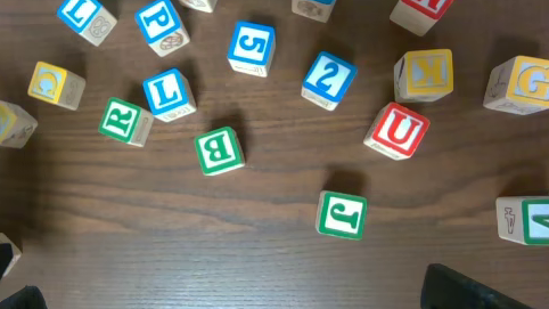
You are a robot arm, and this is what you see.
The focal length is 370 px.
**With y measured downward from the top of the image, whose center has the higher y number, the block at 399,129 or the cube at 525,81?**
the block

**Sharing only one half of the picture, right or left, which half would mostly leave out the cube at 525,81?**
left

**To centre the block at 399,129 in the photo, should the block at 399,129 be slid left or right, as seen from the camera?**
left

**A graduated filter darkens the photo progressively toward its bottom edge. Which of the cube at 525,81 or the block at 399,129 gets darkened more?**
the block

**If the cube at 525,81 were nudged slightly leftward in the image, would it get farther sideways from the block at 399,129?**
no

